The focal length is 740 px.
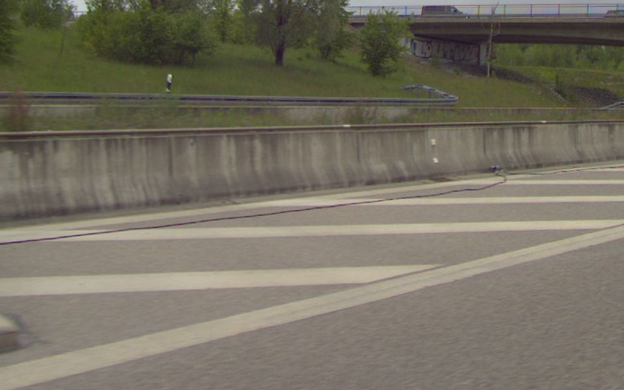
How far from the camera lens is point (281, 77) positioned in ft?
137

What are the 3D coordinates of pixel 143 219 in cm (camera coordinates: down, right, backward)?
(25, -189, -827)

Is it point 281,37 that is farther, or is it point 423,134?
point 281,37

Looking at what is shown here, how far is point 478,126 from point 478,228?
6.36m

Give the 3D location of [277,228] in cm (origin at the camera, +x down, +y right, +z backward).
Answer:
(33, -38, -807)

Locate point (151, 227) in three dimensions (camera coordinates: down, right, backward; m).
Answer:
(0.32, -1.69, -7.80)

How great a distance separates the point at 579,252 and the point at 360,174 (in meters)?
4.81

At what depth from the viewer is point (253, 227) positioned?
26.5 ft

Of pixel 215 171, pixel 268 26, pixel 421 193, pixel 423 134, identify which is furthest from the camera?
pixel 268 26

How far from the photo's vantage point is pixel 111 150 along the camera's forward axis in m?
8.80

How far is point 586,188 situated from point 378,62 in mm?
46476

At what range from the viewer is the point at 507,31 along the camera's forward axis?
239 ft

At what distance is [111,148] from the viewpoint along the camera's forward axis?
8800 millimetres

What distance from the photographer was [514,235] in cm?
807

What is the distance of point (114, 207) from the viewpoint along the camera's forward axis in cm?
871

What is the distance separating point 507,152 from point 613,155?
14.0 feet

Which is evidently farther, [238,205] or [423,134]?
[423,134]

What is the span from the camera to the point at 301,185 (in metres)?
10.8

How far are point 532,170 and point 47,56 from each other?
89.7ft

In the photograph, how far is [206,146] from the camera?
9.78m

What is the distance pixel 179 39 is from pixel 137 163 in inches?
1209

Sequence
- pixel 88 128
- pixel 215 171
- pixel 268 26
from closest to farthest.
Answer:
pixel 88 128 < pixel 215 171 < pixel 268 26

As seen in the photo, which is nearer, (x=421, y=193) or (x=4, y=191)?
(x=4, y=191)
